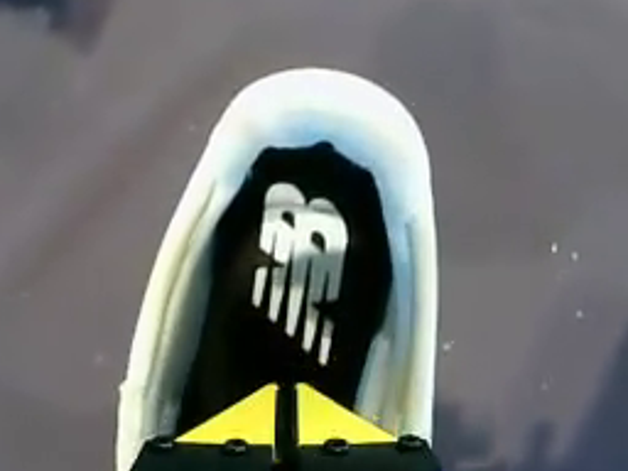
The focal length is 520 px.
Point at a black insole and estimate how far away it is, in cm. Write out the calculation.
Position in the image: (300, 256)
Edge pixels: (213, 280), (383, 313)
Size in pixels = √((383 − 213)² + (313 − 280)²) = 173 px
Actual size ≈ 4.3 cm
Depth = focal length × actual size / size in pixels = 520 × 4.3 / 173 = 12.9 cm
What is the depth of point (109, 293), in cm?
20.3
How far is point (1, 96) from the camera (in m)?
0.223
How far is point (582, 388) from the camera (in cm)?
19.4
